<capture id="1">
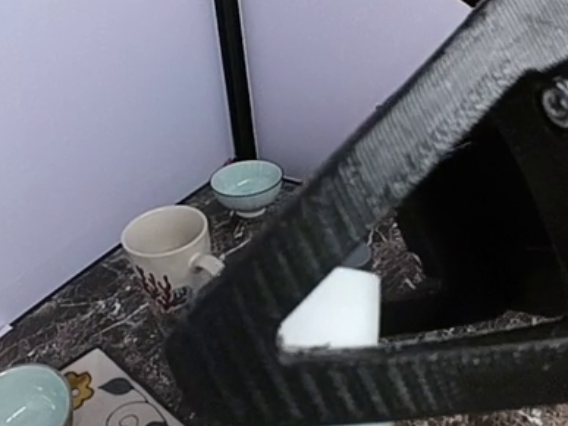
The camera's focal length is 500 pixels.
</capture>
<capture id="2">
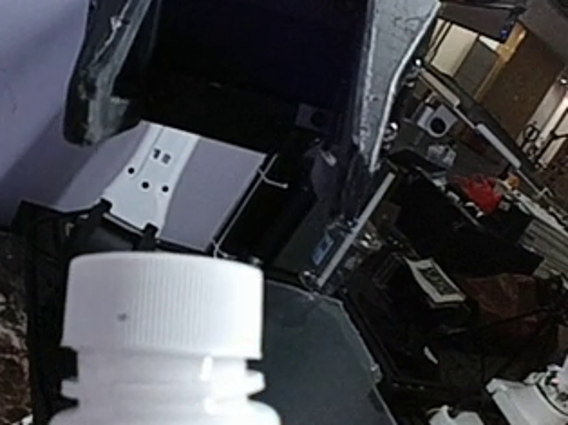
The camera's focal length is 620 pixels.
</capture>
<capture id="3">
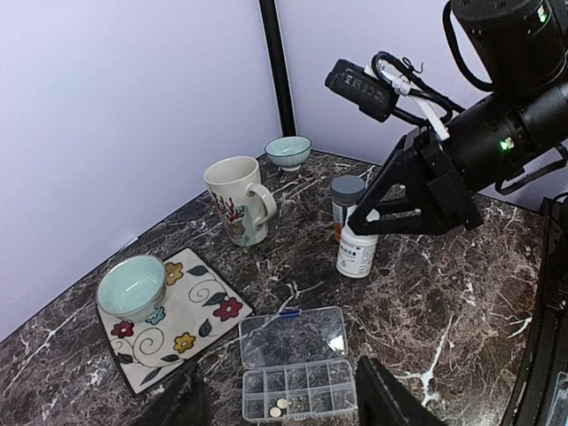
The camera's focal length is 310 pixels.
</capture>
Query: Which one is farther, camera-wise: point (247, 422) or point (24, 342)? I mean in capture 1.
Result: point (24, 342)
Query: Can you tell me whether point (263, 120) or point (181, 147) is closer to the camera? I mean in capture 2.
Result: point (263, 120)
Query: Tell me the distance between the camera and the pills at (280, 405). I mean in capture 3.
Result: about 30.0 cm
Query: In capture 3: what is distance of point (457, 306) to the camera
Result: about 35.8 cm
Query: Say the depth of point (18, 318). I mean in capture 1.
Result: about 63.7 cm
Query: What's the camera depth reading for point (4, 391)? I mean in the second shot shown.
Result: about 48.8 cm
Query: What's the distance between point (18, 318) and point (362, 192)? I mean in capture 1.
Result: about 70.9 cm
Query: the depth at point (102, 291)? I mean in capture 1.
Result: about 65.1 cm
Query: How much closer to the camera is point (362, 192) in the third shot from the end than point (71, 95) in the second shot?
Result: 6.1 cm
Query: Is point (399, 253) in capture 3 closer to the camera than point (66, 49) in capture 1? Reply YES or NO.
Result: YES
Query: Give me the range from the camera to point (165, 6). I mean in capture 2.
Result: about 19.2 cm
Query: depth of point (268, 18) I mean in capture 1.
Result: about 81.6 cm
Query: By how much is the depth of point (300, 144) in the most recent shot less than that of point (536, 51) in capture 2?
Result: 333.9 cm
